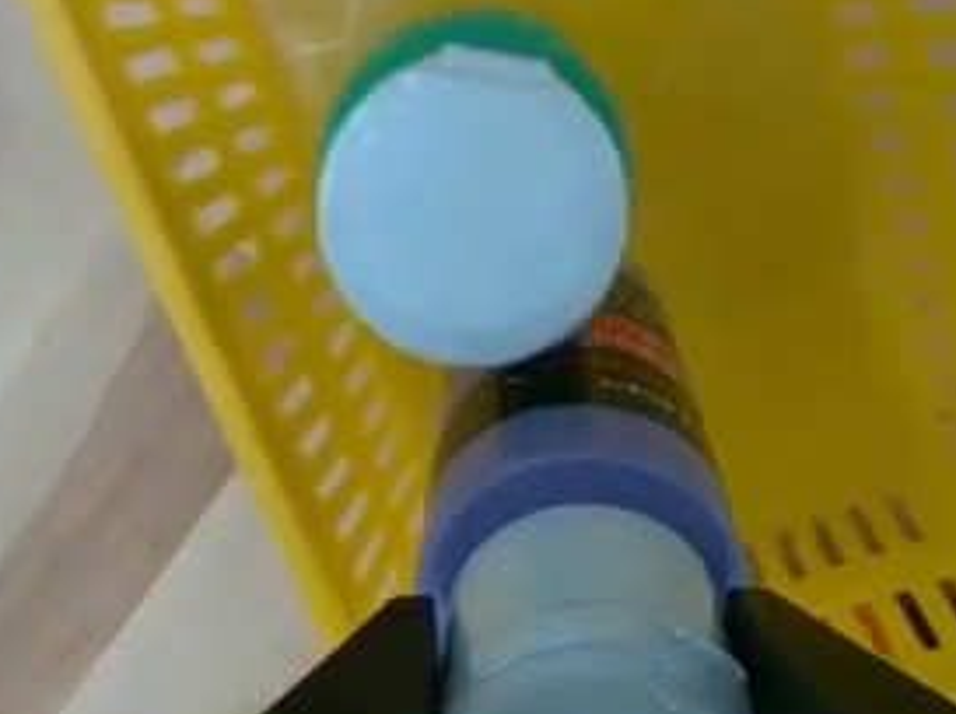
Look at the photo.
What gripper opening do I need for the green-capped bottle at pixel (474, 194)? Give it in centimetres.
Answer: About 2.7 centimeters.
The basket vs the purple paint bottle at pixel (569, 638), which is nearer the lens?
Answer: The purple paint bottle.
